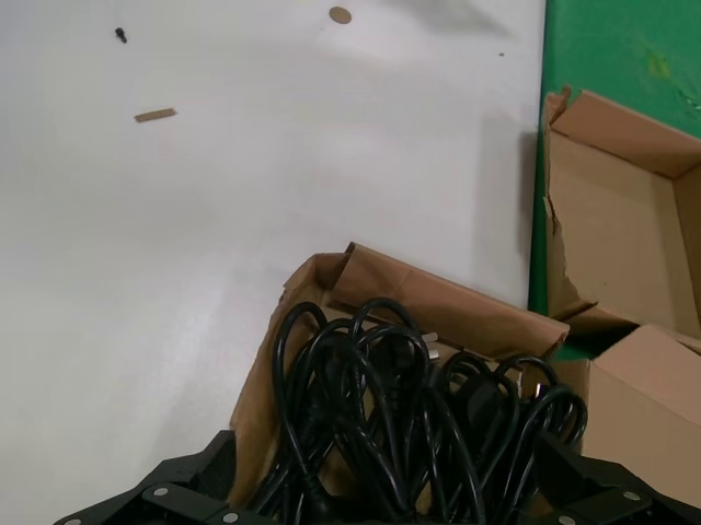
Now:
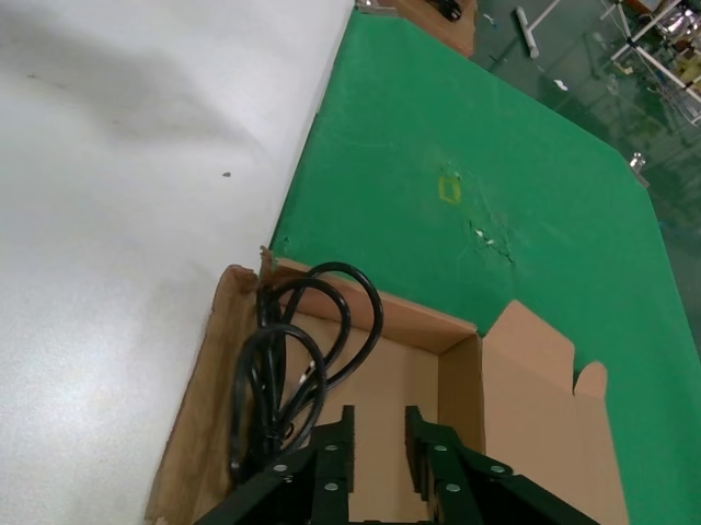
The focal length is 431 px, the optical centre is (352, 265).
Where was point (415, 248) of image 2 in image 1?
[641, 108]
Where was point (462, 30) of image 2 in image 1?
out of view
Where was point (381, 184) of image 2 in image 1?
[606, 62]
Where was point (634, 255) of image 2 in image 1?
out of view
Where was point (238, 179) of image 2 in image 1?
[509, 57]
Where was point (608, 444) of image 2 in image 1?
out of view
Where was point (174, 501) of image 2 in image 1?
[554, 214]
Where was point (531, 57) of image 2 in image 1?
out of view
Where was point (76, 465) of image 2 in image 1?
[472, 210]
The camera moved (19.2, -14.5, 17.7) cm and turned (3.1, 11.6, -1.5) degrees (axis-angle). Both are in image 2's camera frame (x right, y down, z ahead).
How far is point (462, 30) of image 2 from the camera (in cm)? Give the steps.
In image 1: out of view, so can't triangulate
Depth: about 148.1 cm
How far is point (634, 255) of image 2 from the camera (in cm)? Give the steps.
In image 1: out of view, so can't triangulate
Depth: about 63.7 cm
